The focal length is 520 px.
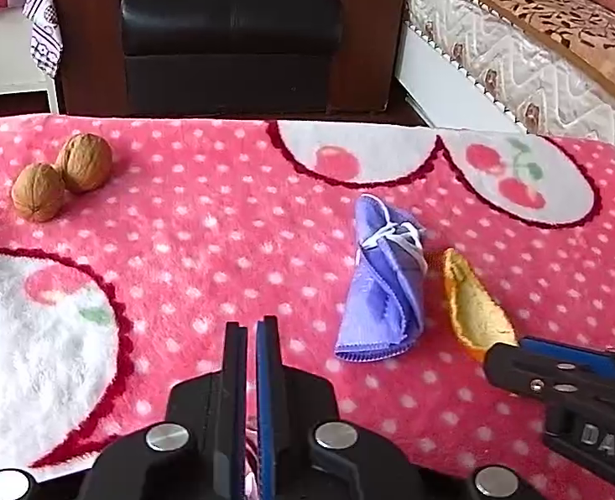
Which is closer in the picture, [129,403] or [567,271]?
[129,403]

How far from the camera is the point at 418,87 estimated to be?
1.27 m

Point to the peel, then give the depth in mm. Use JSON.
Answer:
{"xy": [472, 311], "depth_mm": 233}

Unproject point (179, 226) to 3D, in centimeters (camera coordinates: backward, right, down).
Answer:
(-28.0, -7.1, -1.3)

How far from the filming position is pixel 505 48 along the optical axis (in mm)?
869

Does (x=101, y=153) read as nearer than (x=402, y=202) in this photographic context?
Yes

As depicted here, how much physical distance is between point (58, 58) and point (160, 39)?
0.26 m

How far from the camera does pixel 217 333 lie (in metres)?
0.23

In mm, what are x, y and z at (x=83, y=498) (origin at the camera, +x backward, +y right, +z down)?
(-62, -30, 36)

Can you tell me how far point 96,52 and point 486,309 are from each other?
1.21 metres

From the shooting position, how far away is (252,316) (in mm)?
240

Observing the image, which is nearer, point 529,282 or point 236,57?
point 529,282

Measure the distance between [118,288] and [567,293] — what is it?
24.5 centimetres

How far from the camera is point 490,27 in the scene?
904mm

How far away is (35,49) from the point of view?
1.09 metres

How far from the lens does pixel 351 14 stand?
120.6 centimetres

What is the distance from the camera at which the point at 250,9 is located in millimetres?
1147

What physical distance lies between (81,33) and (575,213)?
118.0 cm
